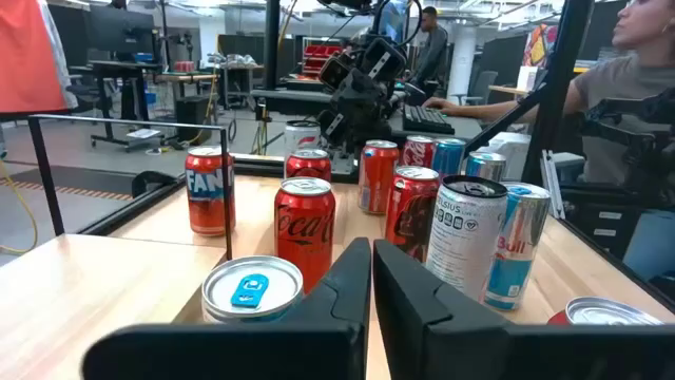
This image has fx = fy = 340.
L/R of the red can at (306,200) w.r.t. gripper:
left
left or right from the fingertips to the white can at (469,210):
right
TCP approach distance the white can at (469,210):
15 cm
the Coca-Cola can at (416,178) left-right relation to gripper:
right
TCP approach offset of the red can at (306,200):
22 cm
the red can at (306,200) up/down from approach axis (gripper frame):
7 cm down
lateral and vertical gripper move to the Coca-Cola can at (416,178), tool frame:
8 cm right; 7 cm down
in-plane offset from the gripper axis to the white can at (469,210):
9 cm right; 5 cm down
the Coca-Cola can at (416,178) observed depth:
41 cm
